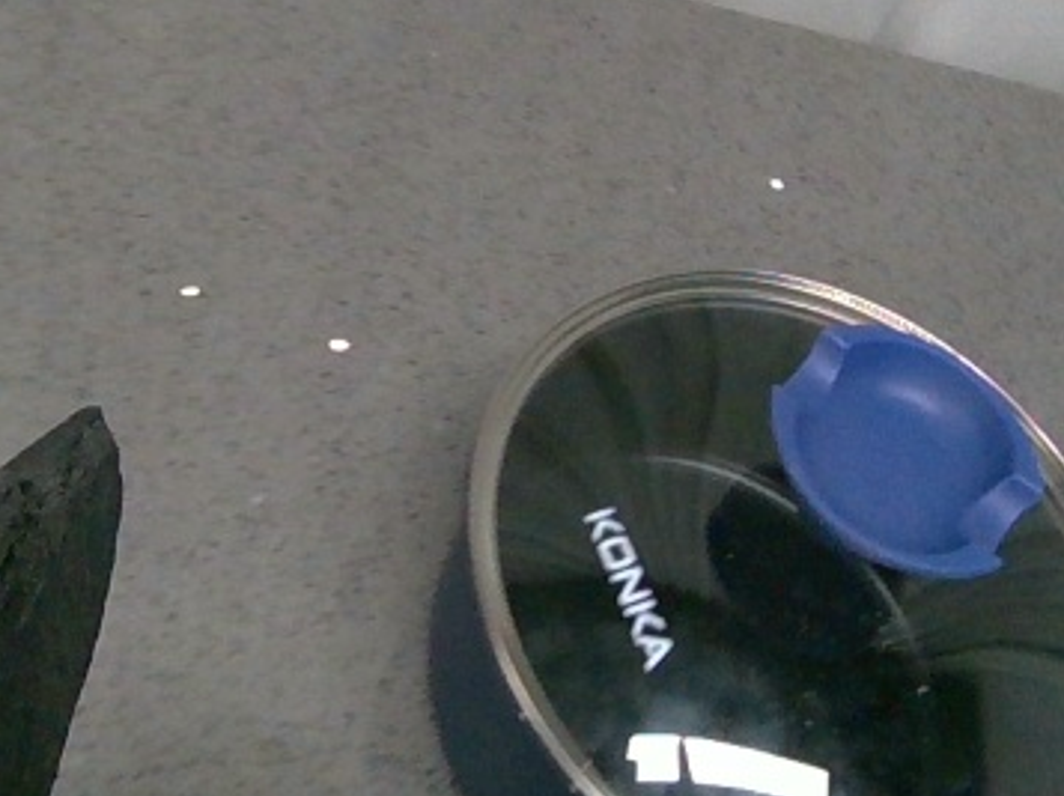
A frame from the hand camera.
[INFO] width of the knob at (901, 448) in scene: 2 inches.
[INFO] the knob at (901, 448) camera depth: 10 inches.
